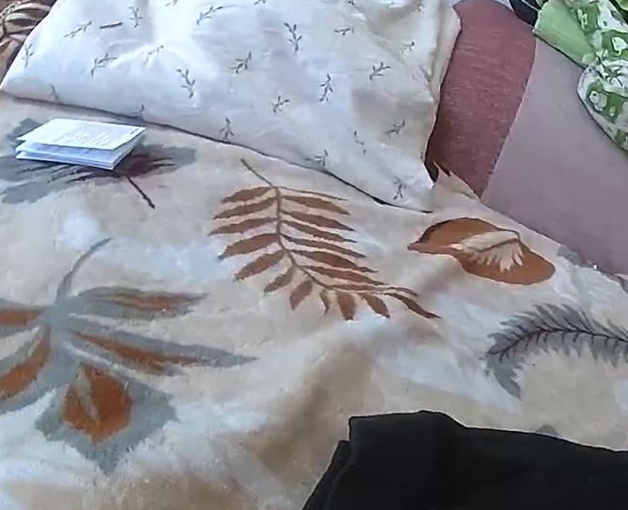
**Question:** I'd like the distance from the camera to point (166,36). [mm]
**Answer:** Roughly 429 millimeters from the viewpoint.

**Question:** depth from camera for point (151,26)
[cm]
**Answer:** Roughly 43.7 centimeters from the viewpoint.

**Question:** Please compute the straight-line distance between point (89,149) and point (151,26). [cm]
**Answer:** Approximately 14.8 centimeters.

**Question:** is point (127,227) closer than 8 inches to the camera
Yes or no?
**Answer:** No.

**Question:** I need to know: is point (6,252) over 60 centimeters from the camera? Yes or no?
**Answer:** No.

